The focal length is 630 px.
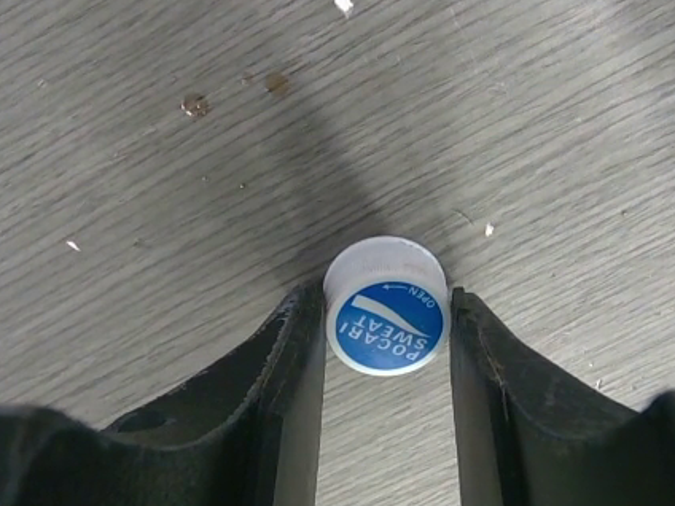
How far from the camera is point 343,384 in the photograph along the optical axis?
0.168m

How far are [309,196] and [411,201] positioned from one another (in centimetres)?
2.3

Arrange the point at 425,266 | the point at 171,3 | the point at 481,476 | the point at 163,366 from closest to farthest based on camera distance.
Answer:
1. the point at 481,476
2. the point at 171,3
3. the point at 425,266
4. the point at 163,366

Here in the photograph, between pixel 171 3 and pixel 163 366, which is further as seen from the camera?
pixel 163 366

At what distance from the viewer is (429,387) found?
170mm

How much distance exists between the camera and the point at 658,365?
0.170 metres

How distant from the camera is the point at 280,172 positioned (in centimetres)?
13.8

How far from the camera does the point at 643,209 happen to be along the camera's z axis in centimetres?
14.5

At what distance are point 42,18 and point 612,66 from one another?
11.5 cm

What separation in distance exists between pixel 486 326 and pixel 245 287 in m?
0.063

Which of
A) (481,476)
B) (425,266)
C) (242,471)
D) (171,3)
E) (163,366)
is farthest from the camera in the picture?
(163,366)

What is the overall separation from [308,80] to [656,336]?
0.382 ft

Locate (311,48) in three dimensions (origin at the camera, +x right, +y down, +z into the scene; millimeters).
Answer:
(-5, -41, 125)

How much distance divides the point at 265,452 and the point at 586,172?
99 mm

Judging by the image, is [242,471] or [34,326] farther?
[34,326]

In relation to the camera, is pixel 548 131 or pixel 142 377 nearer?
pixel 548 131

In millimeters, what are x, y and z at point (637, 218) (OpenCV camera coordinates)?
(73, -8, 146)

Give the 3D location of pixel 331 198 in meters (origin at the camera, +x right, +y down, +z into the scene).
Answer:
(-0.001, -0.012, 0.141)

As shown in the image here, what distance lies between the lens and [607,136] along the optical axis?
13.5 cm

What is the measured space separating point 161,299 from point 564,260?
0.323 ft

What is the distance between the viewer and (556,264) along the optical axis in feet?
0.499

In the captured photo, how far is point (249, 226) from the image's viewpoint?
0.144 m

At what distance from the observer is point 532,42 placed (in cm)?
12.5
